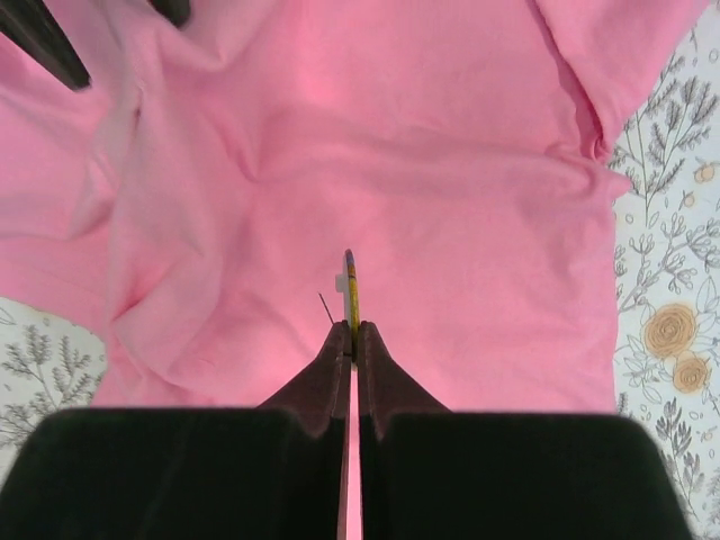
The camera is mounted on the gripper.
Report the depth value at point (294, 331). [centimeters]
Depth: 27 centimeters.
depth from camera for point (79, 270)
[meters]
0.25 meters, roughly.
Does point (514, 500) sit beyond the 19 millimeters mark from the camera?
yes
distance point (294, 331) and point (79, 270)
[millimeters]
They're about 128 millimeters apart.
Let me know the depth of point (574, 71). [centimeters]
24 centimeters from the camera.
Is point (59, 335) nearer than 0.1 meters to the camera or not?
no
